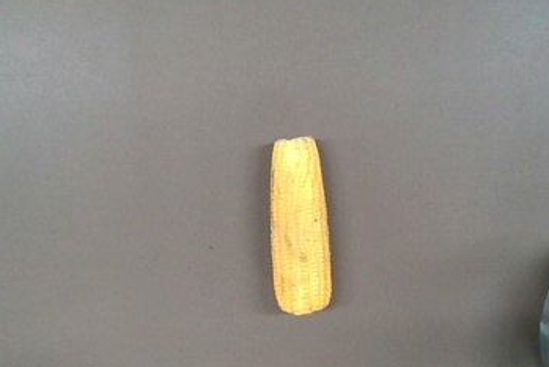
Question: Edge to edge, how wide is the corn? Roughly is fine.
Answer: ~5 cm

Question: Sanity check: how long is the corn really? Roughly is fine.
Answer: ~15 cm

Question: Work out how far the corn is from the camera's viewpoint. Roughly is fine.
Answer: ~52 cm

